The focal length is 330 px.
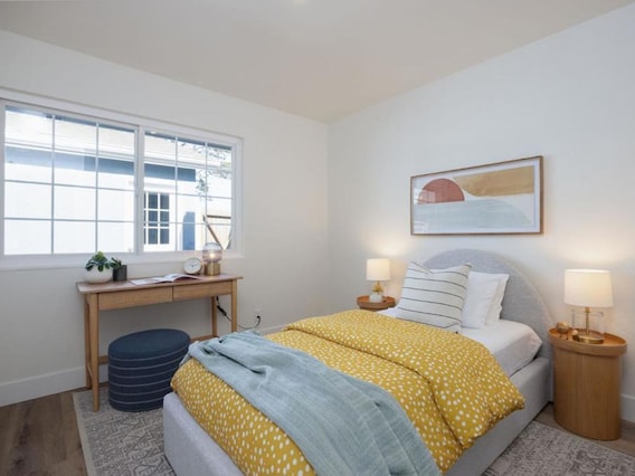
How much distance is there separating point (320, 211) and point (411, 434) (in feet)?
10.5

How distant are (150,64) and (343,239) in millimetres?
2595

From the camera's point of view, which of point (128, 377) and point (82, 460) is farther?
point (128, 377)

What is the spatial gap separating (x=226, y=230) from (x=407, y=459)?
2.89 meters

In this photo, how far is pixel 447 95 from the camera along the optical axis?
2969 millimetres

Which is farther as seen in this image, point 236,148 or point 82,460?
point 236,148

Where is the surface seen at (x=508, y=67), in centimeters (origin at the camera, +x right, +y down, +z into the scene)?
(152, -136, 257)

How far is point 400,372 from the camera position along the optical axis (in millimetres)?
1441

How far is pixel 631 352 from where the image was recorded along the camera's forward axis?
2.05 meters

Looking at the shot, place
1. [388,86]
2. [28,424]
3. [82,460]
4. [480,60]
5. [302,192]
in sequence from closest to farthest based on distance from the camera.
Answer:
[82,460], [28,424], [480,60], [388,86], [302,192]

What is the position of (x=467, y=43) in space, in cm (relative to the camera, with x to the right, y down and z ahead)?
(114, -147, 244)

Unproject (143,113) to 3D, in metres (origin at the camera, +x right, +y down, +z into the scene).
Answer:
(-1.54, -1.11, 2.95)

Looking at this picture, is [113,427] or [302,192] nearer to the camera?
[113,427]

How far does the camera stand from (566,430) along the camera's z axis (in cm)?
198

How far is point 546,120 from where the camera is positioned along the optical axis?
7.80 ft

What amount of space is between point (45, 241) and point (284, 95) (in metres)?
2.47

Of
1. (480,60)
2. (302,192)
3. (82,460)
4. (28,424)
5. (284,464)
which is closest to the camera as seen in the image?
(284,464)

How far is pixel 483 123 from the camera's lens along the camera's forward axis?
274 centimetres

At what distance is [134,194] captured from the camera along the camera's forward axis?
2989 mm

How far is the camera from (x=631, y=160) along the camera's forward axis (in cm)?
204

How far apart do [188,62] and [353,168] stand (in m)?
1.99

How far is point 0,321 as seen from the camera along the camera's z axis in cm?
240

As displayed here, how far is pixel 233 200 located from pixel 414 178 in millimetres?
1918
